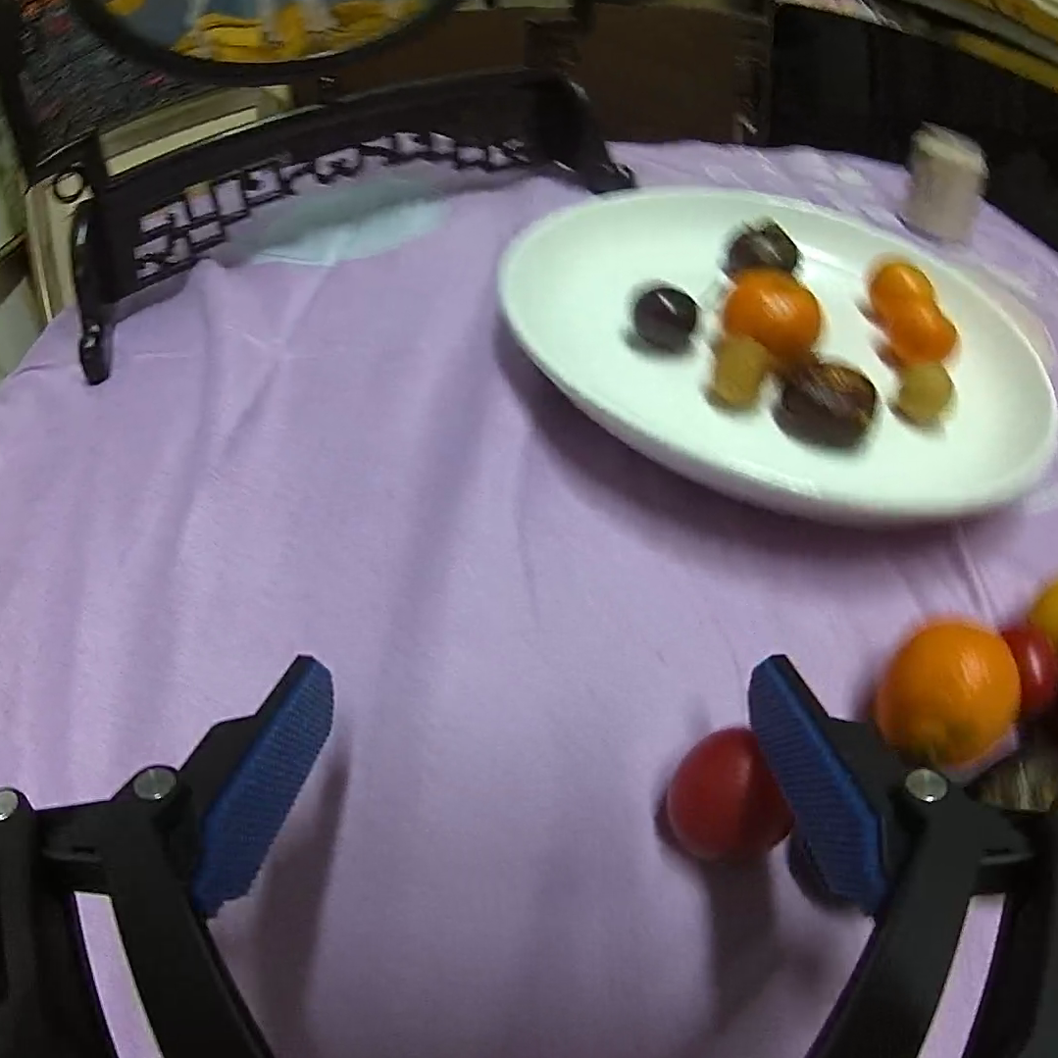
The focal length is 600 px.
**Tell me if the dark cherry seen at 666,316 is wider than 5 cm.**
No.

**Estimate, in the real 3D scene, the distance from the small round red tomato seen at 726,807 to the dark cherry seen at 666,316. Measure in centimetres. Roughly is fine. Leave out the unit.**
18

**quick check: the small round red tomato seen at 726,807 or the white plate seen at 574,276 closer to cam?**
small round red tomato

